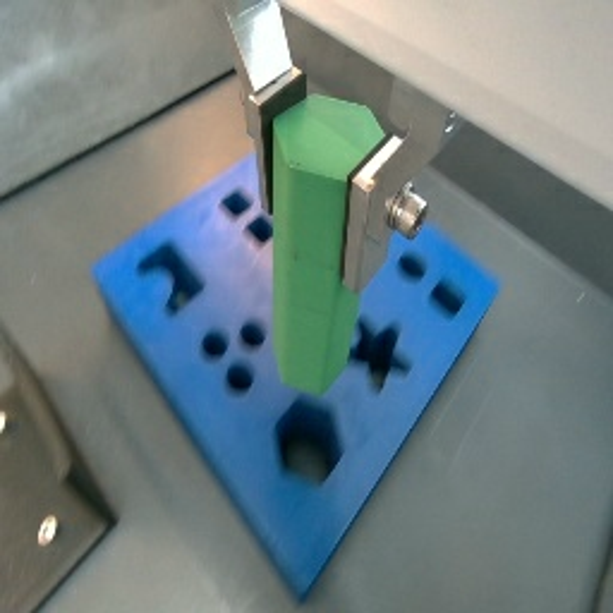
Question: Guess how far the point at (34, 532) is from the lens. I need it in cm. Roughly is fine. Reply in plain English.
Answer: The camera sees the point at (34, 532) at a depth of 24 cm.

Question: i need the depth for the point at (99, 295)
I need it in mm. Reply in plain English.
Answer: From where the picture was taken, the point at (99, 295) is about 333 mm away.

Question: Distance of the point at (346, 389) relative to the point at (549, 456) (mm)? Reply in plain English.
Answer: Taking depth into account, the point at (549, 456) and the point at (346, 389) are 176 mm apart.

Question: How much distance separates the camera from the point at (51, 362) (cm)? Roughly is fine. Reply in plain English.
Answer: The distance from the camera to the point at (51, 362) is 30 cm.

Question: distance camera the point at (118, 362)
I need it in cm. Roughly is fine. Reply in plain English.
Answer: The point at (118, 362) sits 30 cm from the camera.

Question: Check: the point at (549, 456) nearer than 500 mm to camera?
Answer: Yes.

